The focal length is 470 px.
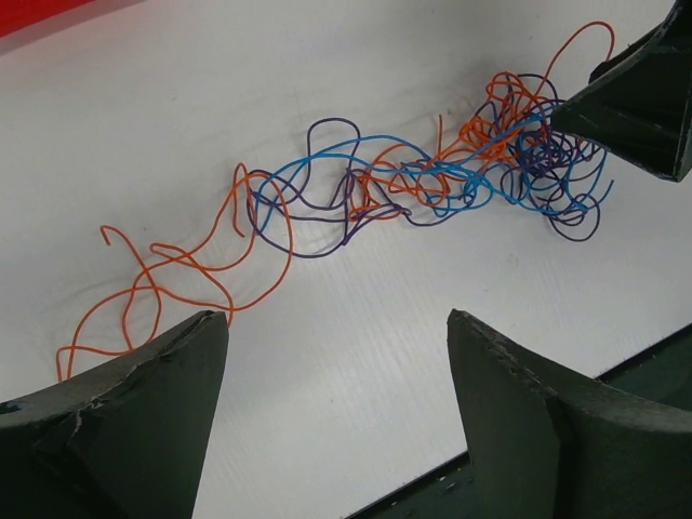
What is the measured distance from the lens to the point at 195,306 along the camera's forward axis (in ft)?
1.001

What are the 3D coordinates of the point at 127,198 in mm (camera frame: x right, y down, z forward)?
(-137, -38, 292)

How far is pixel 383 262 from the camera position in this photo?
0.331 m

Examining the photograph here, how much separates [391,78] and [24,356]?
29.8 cm

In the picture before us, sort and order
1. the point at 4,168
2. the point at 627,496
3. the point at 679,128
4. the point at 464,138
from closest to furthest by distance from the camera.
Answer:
1. the point at 627,496
2. the point at 679,128
3. the point at 4,168
4. the point at 464,138

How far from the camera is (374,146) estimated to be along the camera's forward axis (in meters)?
0.326

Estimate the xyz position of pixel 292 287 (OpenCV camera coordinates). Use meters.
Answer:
(-0.037, 0.018, 0.318)

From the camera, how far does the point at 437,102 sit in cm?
33.4

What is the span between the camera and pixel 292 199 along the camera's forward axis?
31.5 cm

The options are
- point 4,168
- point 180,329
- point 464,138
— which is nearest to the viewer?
point 180,329

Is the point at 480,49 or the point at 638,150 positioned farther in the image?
the point at 480,49

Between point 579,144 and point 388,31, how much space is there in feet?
0.541

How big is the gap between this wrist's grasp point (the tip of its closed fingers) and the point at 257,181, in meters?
0.184

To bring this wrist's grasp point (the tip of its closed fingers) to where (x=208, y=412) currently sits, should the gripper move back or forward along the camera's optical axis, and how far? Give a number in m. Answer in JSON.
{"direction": "back", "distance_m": 0.020}

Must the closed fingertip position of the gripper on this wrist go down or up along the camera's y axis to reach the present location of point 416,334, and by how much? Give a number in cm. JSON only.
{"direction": "down", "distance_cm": 3.5}

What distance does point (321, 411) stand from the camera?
32.7 cm

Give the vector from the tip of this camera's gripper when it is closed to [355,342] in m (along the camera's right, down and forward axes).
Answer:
(0.010, 0.038, 0.181)

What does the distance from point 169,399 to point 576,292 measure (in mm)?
344

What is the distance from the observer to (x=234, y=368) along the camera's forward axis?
313 mm

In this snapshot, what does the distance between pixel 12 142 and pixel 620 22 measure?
43.6 centimetres

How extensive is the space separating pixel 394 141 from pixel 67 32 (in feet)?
0.702

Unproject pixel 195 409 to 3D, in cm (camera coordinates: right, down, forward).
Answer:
(-3.8, 3.8, 11.8)

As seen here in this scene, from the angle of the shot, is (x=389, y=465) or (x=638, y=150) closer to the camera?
(x=638, y=150)

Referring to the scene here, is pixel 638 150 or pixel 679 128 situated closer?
pixel 679 128

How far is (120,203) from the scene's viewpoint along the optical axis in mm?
292

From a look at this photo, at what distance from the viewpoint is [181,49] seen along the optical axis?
0.295 m

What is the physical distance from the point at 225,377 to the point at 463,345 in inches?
8.59
